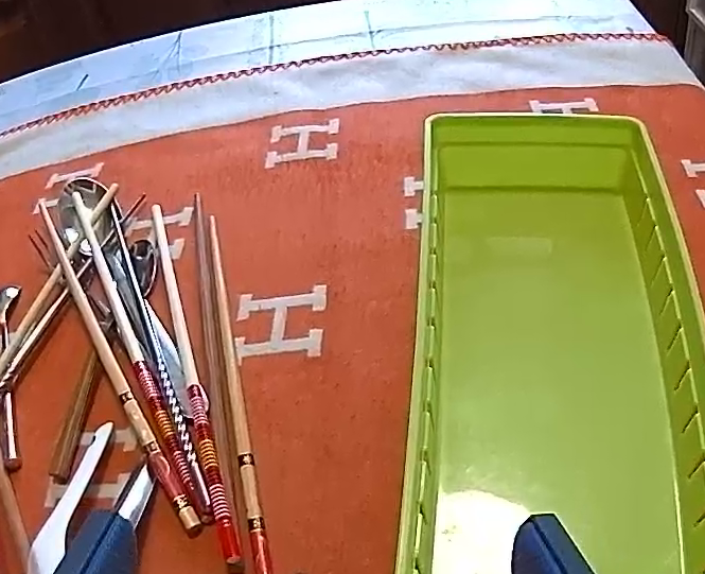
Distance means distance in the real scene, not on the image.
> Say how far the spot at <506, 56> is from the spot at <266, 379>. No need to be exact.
0.38 m.
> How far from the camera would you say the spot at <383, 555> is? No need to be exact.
0.28 m.
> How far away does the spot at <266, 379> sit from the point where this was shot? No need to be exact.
0.36 m.
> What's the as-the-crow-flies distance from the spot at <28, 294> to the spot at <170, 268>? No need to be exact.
0.12 m.
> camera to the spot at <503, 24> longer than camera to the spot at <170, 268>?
Yes.
